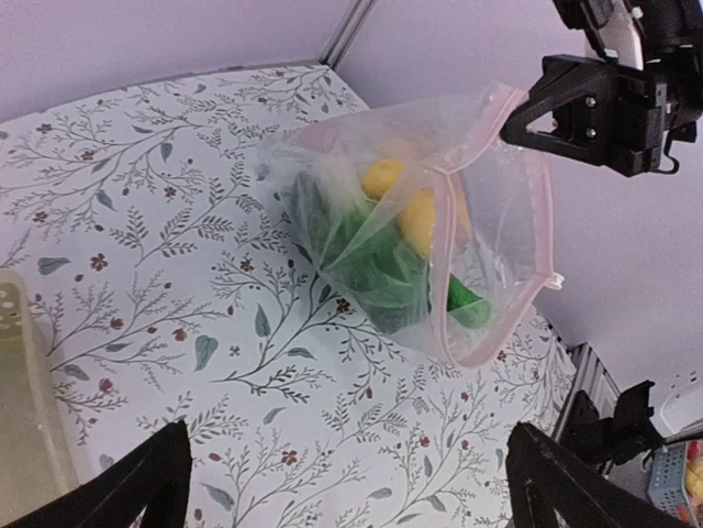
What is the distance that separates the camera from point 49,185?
28.7cm

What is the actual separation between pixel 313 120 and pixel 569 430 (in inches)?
23.36

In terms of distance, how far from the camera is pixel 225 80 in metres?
0.48

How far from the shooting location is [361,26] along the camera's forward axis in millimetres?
615

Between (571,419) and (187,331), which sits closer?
(187,331)

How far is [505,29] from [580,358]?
1.842ft

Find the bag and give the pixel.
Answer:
[406,243]

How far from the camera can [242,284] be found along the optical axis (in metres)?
0.34

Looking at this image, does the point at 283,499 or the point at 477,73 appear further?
the point at 477,73

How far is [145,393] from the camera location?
9.94 inches

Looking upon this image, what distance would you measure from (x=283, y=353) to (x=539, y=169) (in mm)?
258

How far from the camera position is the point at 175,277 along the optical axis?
1.029 feet

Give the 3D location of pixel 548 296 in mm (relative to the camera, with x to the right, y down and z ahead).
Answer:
(362, 67, 609)

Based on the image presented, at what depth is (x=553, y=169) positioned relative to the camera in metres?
0.52

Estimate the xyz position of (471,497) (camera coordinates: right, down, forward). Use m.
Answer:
(0.133, 0.255, 0.331)

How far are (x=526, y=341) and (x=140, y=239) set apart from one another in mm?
515

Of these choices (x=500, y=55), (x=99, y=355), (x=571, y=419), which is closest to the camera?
(x=99, y=355)

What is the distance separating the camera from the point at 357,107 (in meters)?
0.60
